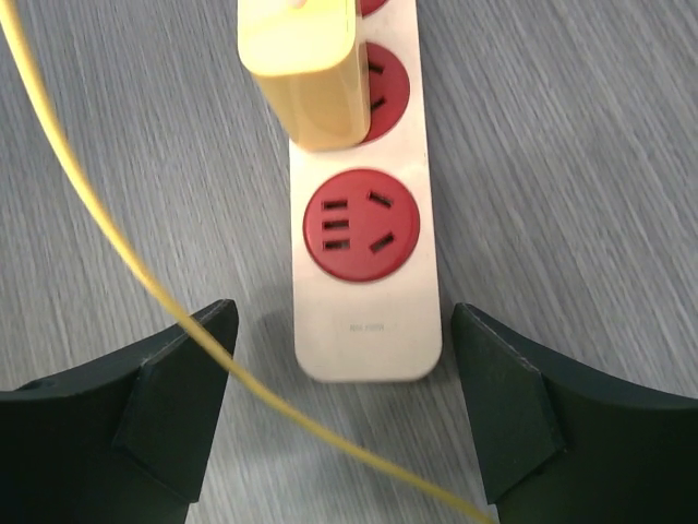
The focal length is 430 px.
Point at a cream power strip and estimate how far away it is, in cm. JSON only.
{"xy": [366, 316], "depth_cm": 12.8}
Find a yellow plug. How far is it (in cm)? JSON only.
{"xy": [301, 48], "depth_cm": 9.3}
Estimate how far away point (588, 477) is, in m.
0.068
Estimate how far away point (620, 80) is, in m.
0.153
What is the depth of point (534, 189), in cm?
15.3
